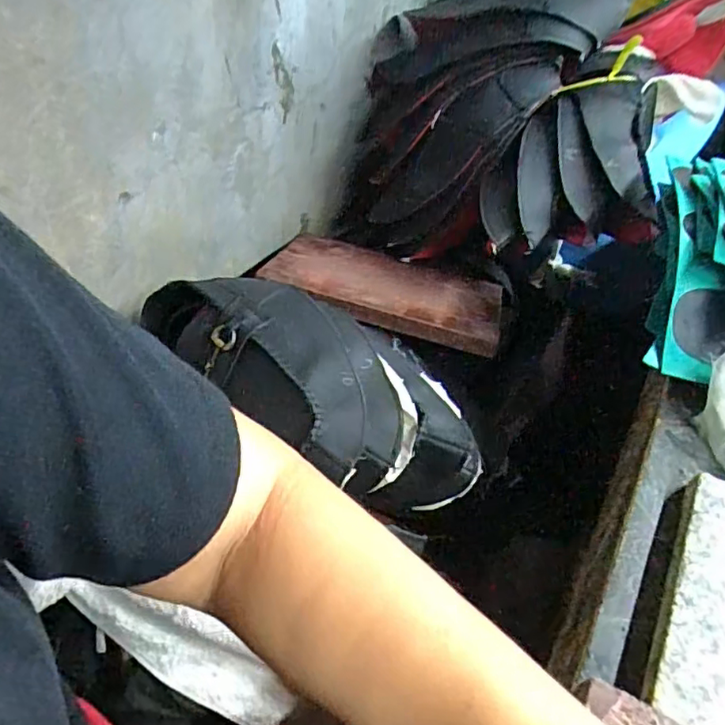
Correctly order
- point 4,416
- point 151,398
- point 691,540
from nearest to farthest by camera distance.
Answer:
point 4,416 → point 151,398 → point 691,540

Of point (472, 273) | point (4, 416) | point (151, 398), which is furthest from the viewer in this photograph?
point (472, 273)

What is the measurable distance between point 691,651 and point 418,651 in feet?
0.573

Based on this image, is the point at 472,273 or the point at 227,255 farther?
the point at 472,273

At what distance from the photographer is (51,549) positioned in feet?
0.625

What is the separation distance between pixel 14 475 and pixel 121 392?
3.9cm

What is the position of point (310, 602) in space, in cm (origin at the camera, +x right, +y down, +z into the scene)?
(-2.1, 9.7, 23.8)

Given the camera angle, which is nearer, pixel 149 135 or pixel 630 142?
pixel 149 135

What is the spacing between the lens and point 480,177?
0.697m

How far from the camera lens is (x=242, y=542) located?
0.822 ft

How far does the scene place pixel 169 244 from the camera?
0.584m

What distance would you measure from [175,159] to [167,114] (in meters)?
0.046

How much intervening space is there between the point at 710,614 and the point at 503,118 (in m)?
0.536

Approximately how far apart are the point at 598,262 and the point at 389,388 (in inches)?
18.61

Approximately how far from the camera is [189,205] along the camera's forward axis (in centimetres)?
60.0

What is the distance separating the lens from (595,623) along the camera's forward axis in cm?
33.4

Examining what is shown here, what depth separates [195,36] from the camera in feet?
1.688

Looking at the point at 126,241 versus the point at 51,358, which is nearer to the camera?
the point at 51,358

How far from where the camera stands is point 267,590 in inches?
9.66

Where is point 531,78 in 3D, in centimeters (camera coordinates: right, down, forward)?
(18.9, -31.8, 66.3)

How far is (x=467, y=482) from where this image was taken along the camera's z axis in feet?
1.689

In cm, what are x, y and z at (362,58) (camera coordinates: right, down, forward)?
(0.0, -38.2, 74.4)

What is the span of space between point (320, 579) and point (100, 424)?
0.355 feet
